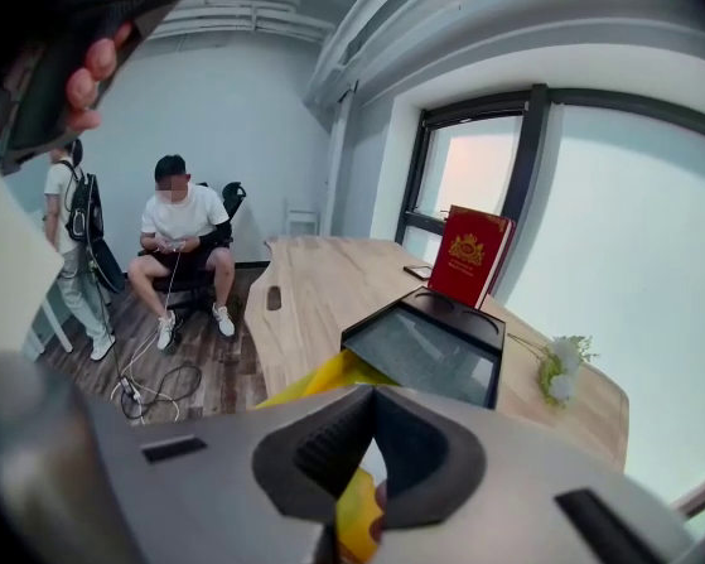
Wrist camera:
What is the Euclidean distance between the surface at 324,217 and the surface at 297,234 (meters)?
Approximately 0.52 m.
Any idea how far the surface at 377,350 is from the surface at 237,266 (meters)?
Approximately 2.52 m.
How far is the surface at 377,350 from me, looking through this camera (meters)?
Somewhere near 0.25 m.
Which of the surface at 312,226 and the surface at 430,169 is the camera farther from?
The surface at 312,226, it's more distant.
